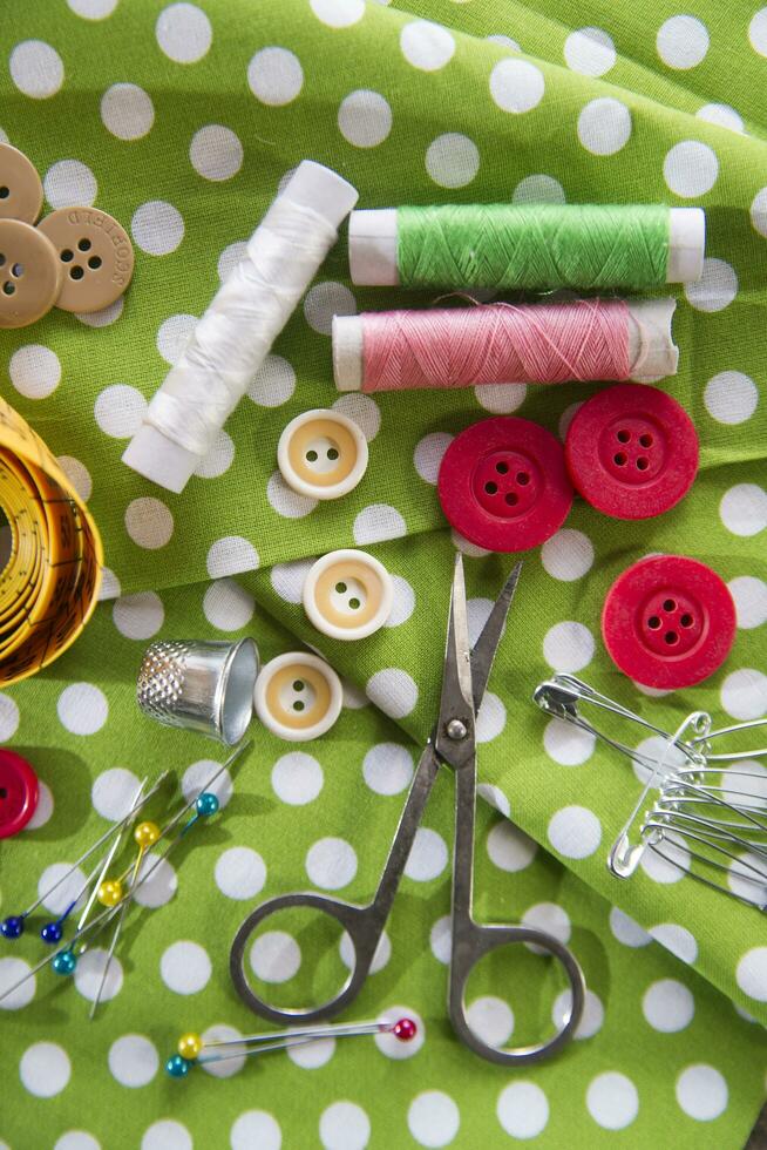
How long is the spool of pink thread at (x=504, y=344) at its longest point (millimetres)? No need to be exact.
63 millimeters

How long is the spool of white thread at (x=387, y=275) at its longest point (millimetres)? No need to be exact.
66 millimeters

How long is the spool of green thread at (x=529, y=247) at its longest point (millimetres)? No need to be exact.
65 millimeters

How long is the white thread at (x=245, y=316) at its longest point (millimetres)? No need to be exact.
66 millimeters

How long is the metal scissors at (x=466, y=928) at its longest point (millimetres)? No need to be exact.
92 millimeters

Roughly how far is the spool of white thread at (x=387, y=275) from the spool of green thread at (x=529, y=247) in the actual scene (millimetres)? No need to be exact.
27 millimeters

Give your best guess for how wide the spool of white thread at (x=387, y=275) is. [millimetres] No need to be exact.
14 millimeters

